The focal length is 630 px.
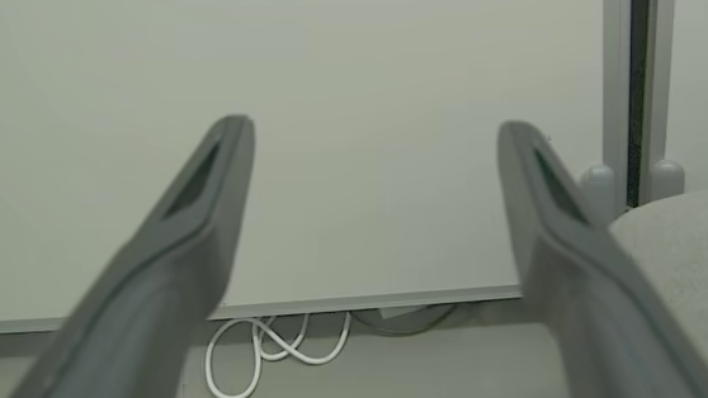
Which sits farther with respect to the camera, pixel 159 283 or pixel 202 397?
pixel 202 397

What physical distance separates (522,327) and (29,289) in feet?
2.269

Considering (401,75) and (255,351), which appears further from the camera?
(255,351)

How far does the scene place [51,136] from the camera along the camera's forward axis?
79.0 centimetres

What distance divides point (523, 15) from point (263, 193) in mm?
386

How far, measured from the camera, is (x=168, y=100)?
75.3 centimetres

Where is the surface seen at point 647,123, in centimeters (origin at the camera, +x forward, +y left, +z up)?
(72.5, -35.0, 8.9)

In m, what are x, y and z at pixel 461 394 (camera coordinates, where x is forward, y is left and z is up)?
(0.814, -0.133, -0.242)

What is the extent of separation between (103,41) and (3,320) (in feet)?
1.542

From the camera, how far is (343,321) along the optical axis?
3.164 ft

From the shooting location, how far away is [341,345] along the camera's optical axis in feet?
3.010

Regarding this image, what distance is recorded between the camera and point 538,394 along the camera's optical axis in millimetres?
796

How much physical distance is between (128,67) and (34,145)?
0.564 ft

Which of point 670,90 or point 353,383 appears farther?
point 353,383

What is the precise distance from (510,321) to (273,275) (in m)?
0.342

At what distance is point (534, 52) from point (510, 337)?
0.408 metres

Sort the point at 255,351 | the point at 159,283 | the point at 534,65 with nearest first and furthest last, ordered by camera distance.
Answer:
the point at 159,283 → the point at 534,65 → the point at 255,351

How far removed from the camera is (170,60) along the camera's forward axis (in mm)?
727

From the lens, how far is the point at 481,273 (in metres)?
0.843

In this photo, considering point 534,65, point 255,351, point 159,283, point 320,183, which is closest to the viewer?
point 159,283

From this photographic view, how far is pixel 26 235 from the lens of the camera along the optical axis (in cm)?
86.7

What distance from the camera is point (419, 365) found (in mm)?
866

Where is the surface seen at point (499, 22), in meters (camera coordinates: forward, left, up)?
(0.675, -0.161, 0.197)
